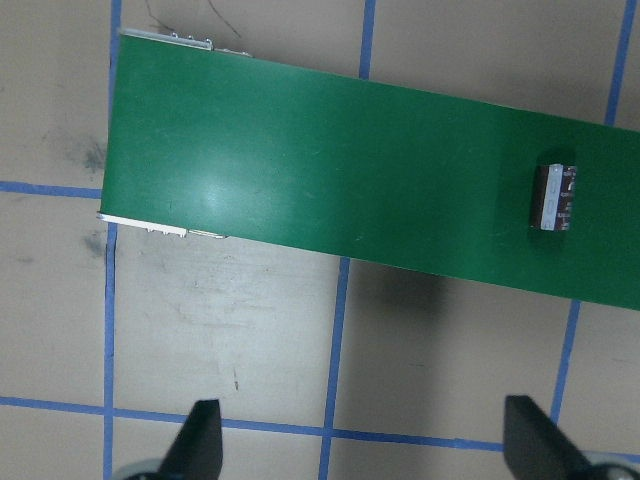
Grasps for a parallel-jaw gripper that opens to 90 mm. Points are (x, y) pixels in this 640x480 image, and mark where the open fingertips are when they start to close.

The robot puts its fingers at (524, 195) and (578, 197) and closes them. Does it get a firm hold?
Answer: Yes

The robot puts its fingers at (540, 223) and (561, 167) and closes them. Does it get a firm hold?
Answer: No

